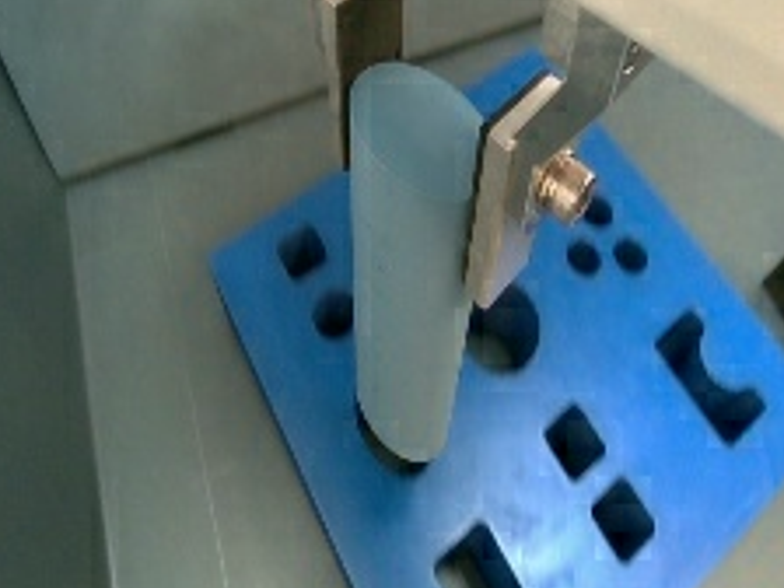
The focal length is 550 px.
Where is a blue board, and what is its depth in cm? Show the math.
Pixel: (638, 418)
Endpoints: (324, 520), (755, 317)
Size in the image = √((755 − 324)² + (520 − 317)²) = 476 px
Physical size ≈ 23.5 cm
Distance from the camera = focal length × physical size ÷ size in the image = 550 × 23.5 ÷ 476 = 27.2 cm
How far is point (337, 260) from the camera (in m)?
0.290
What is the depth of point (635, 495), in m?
0.252
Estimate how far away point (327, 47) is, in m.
0.136
